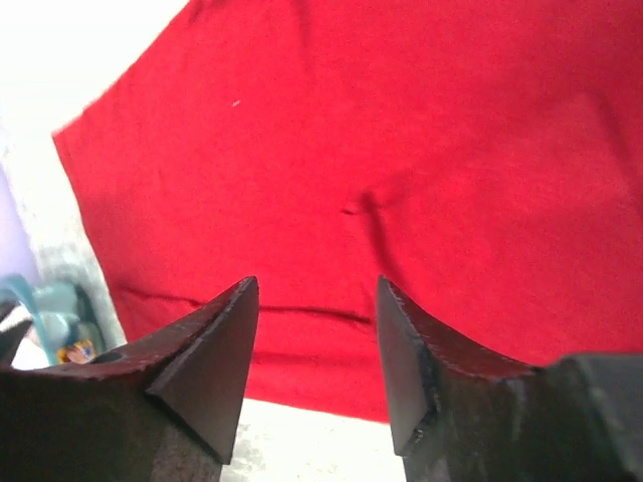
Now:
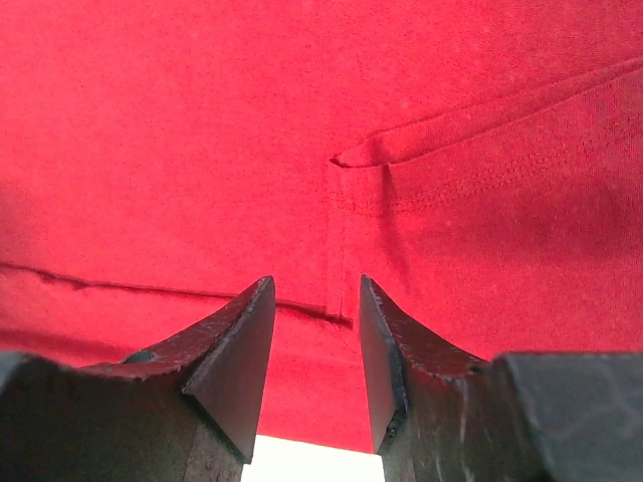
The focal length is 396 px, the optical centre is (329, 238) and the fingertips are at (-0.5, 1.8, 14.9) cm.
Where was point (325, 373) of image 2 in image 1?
[360, 365]
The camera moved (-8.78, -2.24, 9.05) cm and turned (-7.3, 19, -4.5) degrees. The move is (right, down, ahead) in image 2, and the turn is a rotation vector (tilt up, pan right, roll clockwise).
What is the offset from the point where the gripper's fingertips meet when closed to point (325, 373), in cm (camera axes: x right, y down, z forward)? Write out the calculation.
Match in image 1: (360, 365)
Lens distortion: small
With the camera's turn undone = (360, 365) rotated by (7.3, -19, 4.5) degrees = (219, 311)
Shift in x = 219 − 325 = -106 px
Pixels from centre = 219 − 329 = -110 px
Depth = (focal length × move right − pixels from centre × move ahead) / shift = (396 × (-8.78) − (-110) × 9.05) / (-106) = (-3476.88 − (-995.5)) / (-106) = -2481.38 / (-106) = 23.4 cm
Right of the camera = (x − centre x) × depth / focal length = (325 − 329) × 23.4 / 396 = -0.2 cm
Down from the camera = (y − centre y) × depth / focal length = (373 − 238) × 23.4 / 396 = 8.0 cm
From the fingertips = (right, down, depth) − fingertips = (-0.2, 8.0, 23.4) − (-0.5, 1.8, 14.9) = (0.3, 6.2, 8.5) cm
Between the fingers? no
